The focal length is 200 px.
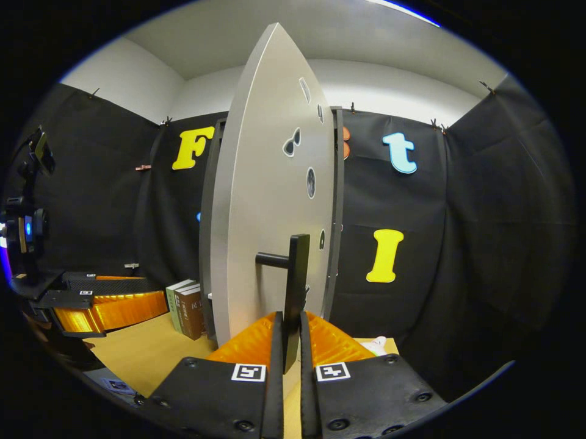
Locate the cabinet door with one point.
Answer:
(268, 200)

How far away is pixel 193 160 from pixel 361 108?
3.480 ft

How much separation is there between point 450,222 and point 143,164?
1713mm

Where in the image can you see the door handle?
(296, 286)

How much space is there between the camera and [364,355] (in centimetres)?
7.4

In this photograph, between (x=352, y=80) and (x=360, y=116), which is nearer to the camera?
(x=360, y=116)

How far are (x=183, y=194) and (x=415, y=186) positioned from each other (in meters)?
1.161

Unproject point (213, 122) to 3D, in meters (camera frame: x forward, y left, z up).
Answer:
(0.912, 0.442, 0.617)

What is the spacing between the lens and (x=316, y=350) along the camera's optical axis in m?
0.082

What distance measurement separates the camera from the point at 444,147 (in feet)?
2.457

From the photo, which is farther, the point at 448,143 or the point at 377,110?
the point at 377,110

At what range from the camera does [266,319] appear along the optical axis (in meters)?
0.124

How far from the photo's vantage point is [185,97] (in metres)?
1.358

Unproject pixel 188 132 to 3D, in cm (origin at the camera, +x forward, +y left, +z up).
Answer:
(93.0, 61.3, 57.6)

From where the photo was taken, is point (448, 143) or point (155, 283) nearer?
point (448, 143)

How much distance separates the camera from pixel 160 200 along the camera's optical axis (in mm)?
920

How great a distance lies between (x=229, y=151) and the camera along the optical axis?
125 mm

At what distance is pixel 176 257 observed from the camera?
911mm

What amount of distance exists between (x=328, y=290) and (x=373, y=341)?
45.1 cm
